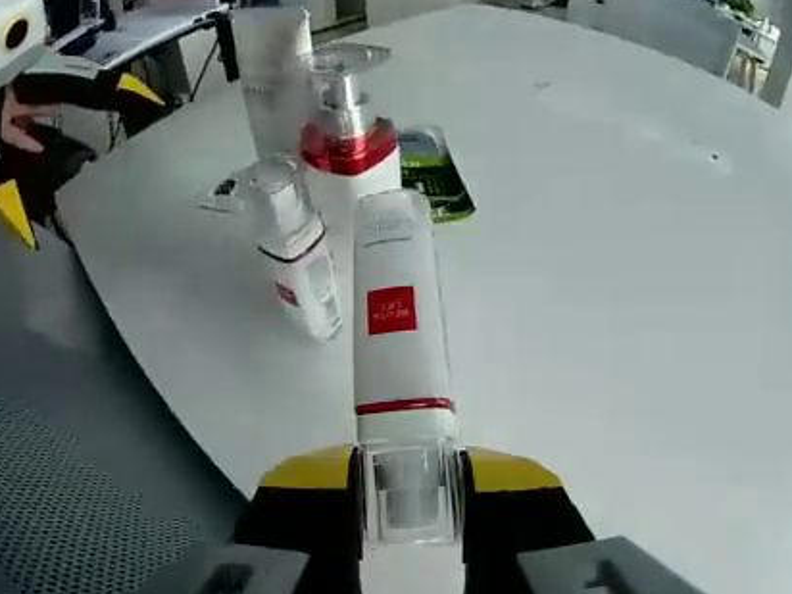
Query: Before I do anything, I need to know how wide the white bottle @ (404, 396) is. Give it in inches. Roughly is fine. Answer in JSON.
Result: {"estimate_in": 1}
